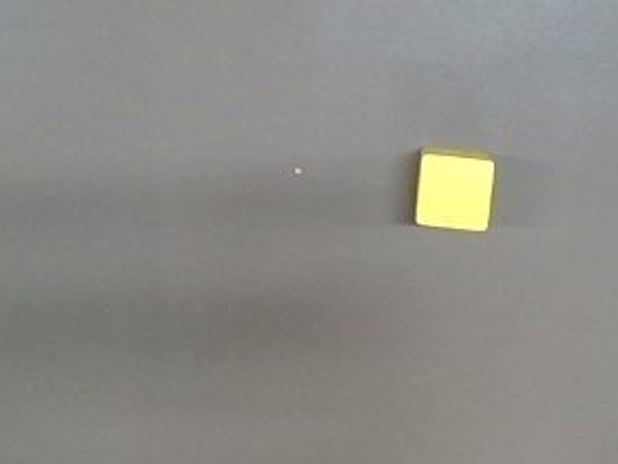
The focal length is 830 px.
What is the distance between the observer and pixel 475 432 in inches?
25.27

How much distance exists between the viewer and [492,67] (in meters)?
0.581

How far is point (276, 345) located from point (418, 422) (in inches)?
4.93

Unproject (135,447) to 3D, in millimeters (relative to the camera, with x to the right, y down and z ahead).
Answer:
(-137, 172, 683)

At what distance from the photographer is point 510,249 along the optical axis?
607 mm

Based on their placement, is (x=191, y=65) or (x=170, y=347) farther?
(x=170, y=347)

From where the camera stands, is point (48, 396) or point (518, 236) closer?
point (518, 236)

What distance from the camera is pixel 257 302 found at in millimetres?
643

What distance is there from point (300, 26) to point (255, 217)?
0.144 m

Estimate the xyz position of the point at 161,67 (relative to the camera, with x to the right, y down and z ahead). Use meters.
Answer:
(-0.107, -0.121, 0.614)

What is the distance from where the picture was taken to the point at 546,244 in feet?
1.977

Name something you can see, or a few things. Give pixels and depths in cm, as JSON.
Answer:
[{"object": "yellow block", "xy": [454, 191], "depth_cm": 55.6}]

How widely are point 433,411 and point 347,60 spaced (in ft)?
0.906

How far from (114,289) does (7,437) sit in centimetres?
15.8

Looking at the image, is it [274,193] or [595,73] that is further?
[274,193]

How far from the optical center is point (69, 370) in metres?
0.676

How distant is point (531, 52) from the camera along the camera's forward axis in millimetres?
575

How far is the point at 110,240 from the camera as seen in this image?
0.648 meters
